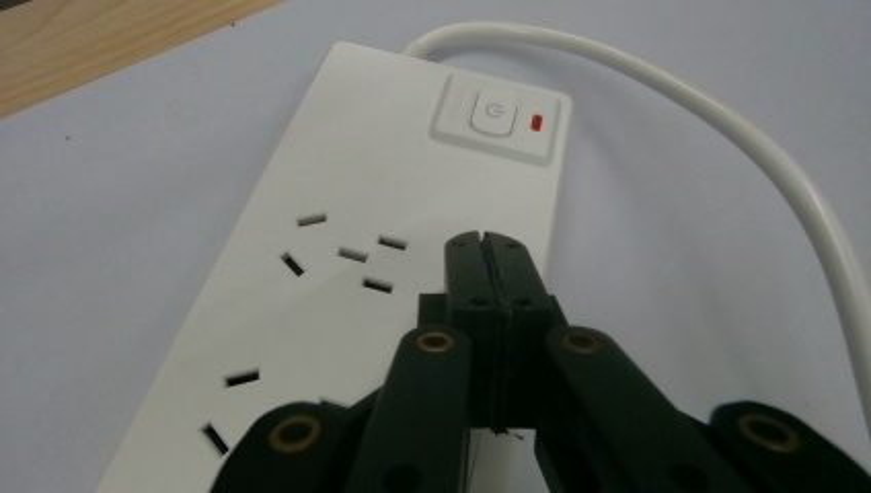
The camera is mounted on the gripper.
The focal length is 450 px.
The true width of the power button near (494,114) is twelve millimetres.
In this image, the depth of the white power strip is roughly one hundred thirty-four millimetres.
